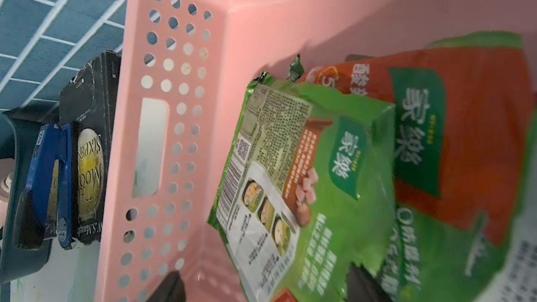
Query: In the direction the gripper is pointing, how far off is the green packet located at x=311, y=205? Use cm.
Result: 4.5
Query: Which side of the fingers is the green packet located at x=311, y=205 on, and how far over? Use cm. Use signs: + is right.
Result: 2.5
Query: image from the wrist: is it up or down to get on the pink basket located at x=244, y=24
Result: up
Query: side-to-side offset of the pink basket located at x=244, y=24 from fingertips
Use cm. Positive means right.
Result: -1.4
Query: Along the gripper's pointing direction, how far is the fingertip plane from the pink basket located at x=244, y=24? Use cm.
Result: 19.6
